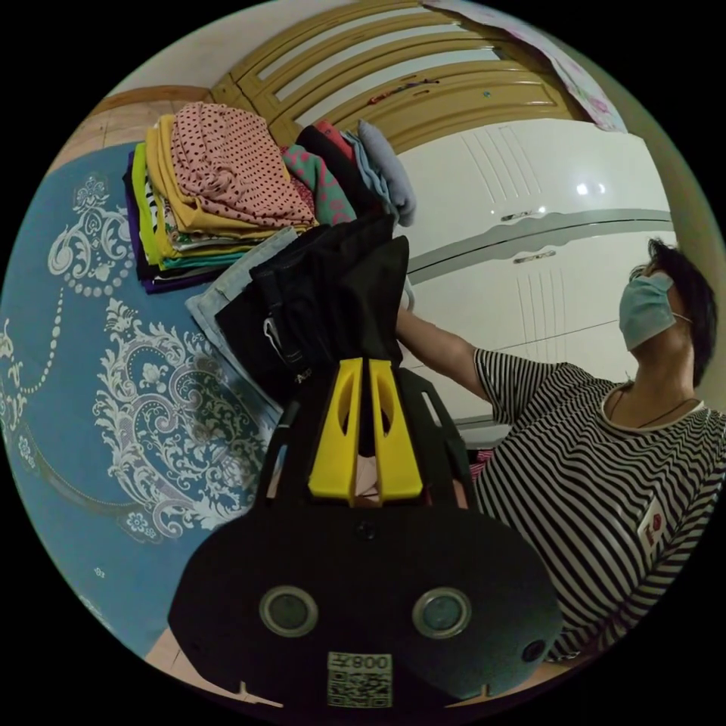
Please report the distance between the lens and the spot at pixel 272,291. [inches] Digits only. 10.5
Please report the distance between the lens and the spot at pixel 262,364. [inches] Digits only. 12.6
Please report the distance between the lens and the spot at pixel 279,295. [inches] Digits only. 10.8
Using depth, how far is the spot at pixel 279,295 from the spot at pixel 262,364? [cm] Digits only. 11.4
